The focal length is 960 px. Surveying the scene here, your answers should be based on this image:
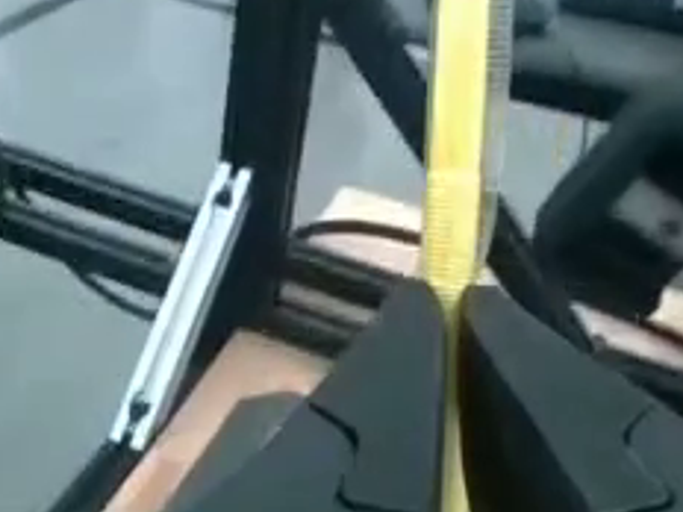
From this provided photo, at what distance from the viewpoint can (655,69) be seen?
80.4 centimetres

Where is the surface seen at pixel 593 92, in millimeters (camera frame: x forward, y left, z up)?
(794, -213, 139)

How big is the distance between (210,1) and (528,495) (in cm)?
274.7

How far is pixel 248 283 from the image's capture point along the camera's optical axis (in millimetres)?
557

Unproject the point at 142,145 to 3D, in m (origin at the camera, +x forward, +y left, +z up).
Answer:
(2.075, 0.430, 0.243)

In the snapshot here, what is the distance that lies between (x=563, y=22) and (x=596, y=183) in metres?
0.67

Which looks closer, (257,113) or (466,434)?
(466,434)

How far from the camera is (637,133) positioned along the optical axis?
237 mm

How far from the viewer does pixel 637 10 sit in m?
0.87

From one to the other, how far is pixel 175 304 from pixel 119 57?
78.19 inches

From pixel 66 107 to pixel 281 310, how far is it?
1736 mm

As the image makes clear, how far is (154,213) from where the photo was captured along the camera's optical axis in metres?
0.61

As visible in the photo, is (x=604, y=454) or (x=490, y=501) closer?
(x=604, y=454)

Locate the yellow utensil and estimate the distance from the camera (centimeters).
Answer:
(451, 69), 10.7 centimeters

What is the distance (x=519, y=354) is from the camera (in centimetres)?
8.6

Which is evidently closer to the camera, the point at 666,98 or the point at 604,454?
the point at 604,454

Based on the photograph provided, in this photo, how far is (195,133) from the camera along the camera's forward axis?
214.3 centimetres

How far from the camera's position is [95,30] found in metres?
2.46
